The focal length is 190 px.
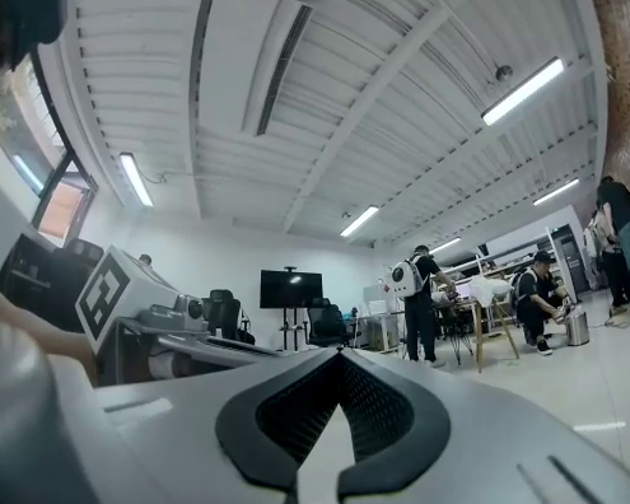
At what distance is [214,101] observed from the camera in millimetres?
1534

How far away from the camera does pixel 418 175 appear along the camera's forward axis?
2.922 meters

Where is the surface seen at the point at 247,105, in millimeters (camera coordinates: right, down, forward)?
(-713, -1464, 1648)

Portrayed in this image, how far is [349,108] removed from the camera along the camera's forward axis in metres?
1.970

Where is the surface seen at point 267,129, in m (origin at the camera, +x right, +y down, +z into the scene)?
(-0.634, -1.562, 2.234)

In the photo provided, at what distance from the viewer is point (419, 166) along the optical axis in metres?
2.726

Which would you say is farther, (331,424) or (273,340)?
(273,340)

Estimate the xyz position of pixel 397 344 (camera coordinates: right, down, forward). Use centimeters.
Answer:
(169.4, 194.5, 351.3)

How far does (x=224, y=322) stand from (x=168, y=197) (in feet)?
9.213

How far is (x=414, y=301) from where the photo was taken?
200.1 cm

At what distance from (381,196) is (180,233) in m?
4.081

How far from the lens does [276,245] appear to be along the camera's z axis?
431.2 cm

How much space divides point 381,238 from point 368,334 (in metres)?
2.674

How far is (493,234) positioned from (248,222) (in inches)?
254.36

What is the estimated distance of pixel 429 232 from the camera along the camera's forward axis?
474.5 cm

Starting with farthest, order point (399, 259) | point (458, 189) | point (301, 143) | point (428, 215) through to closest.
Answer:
point (399, 259) > point (428, 215) > point (458, 189) > point (301, 143)

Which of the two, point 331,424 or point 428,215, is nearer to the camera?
point 331,424

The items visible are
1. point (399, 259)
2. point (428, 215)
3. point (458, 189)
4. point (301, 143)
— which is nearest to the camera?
point (301, 143)

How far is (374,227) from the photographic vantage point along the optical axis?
4.651 m

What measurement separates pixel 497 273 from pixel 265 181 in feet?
18.352

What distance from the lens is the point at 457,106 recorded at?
5.479ft

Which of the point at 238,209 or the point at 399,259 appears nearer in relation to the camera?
the point at 238,209

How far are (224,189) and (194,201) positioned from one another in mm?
613
